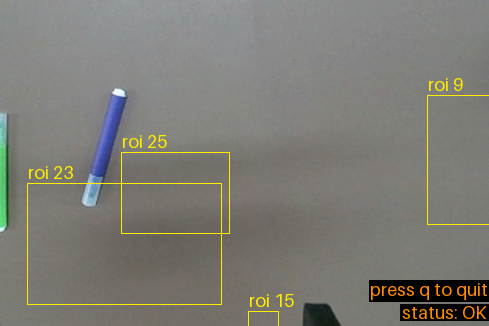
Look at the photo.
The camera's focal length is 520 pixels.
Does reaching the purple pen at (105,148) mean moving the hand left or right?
left

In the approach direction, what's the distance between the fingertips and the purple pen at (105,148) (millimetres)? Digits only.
391

